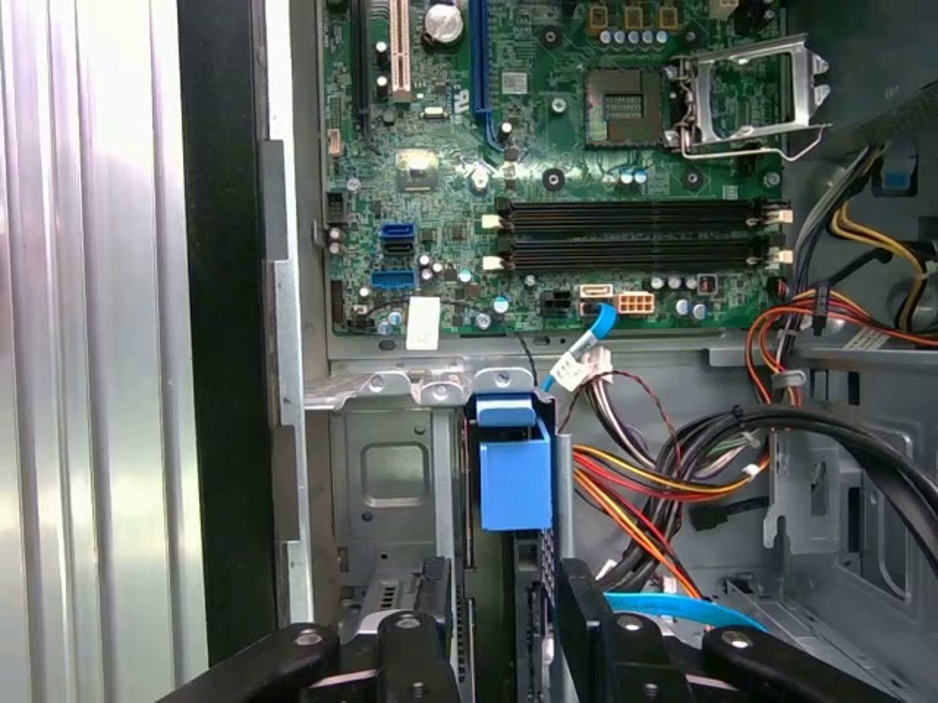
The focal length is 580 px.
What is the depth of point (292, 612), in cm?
15.7
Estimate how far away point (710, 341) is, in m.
0.32
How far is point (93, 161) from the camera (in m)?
0.32
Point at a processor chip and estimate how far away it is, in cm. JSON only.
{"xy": [623, 98], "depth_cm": 30.3}
